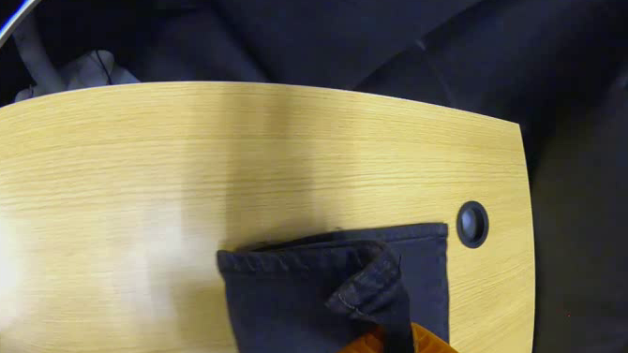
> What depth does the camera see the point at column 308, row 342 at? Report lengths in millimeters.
199
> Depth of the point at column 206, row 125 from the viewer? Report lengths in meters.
0.221
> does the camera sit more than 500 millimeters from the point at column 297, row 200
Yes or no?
No.
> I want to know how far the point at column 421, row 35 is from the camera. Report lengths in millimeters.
511
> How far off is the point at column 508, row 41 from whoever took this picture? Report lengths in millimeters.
395
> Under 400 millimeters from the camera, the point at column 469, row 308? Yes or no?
Yes.
